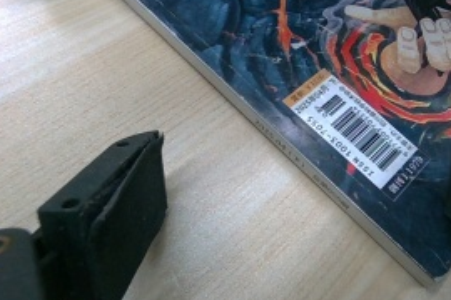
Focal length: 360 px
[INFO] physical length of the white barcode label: 40 millimetres
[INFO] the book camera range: 132 millimetres
